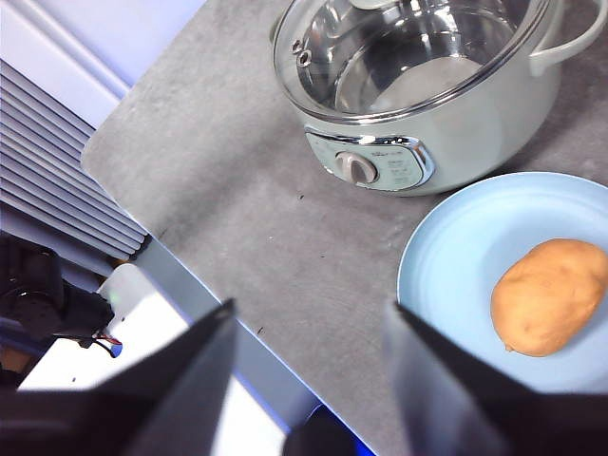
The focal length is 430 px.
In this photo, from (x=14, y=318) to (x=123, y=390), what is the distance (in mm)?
462

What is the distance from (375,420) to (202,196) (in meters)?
0.355

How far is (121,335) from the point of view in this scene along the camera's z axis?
554 millimetres

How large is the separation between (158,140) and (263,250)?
0.306m

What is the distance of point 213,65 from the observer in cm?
69.6

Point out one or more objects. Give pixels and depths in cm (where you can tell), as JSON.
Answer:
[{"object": "sage-green steamer", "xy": [475, 142], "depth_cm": 34.3}, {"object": "golden-brown potato", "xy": [549, 296], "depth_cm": 28.8}, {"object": "glass lid", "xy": [399, 58]}, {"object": "blue plate", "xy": [456, 237], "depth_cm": 39.0}]

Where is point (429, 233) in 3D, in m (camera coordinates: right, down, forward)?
(0.109, 0.006, 0.394)

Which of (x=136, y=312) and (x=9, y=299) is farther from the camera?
(x=136, y=312)

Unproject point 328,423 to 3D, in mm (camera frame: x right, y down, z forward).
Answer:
(15, 174, 379)

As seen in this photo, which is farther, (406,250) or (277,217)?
(277,217)

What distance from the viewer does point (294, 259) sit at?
18.28 inches

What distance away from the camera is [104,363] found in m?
0.555

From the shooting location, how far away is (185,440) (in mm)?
88

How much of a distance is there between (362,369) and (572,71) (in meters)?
0.351

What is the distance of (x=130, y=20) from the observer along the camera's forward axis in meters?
1.218

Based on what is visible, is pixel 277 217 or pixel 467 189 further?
pixel 277 217

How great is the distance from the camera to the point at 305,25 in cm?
41.9

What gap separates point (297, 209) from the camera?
1.615 ft
